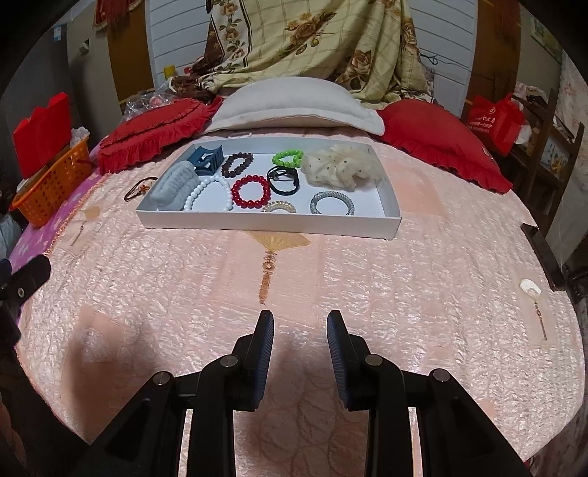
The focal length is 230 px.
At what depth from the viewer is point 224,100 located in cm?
43.1

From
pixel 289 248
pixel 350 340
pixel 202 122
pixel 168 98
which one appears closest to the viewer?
pixel 350 340

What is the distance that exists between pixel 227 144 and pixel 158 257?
25.4 centimetres

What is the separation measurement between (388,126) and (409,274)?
414 millimetres

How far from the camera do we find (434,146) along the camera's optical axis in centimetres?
38.5

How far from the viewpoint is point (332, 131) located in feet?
1.491

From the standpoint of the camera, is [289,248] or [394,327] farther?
[289,248]

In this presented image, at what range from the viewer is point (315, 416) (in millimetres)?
142

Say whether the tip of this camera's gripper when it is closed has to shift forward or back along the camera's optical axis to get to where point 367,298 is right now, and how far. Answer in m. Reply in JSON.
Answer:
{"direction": "forward", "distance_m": 0.076}

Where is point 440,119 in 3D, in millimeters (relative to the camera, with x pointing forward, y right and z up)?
(389, 354, 347)

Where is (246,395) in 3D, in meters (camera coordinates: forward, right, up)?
(0.065, -0.017, -0.045)

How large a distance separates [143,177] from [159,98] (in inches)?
28.25

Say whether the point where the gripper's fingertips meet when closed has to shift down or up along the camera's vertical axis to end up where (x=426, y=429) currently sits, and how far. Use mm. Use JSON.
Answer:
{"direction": "down", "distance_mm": 19}

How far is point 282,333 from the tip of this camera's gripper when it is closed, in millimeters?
63

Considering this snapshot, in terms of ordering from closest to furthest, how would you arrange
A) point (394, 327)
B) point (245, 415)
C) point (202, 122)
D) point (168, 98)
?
point (245, 415), point (394, 327), point (202, 122), point (168, 98)

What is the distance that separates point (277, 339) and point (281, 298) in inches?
1.60

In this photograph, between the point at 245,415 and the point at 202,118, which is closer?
the point at 245,415

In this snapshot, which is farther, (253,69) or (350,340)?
(253,69)

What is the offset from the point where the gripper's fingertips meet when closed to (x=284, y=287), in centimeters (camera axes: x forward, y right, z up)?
(8.5, -1.2, 1.1)

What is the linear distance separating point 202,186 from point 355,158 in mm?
230

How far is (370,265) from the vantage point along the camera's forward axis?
23.0 centimetres

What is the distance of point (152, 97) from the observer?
68.7 cm

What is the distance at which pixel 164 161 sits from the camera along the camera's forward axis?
0.370m

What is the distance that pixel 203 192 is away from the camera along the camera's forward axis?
1.015 feet

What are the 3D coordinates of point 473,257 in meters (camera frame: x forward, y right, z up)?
(0.236, 0.237, 0.005)

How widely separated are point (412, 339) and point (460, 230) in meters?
0.198

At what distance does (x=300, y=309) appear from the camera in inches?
7.89
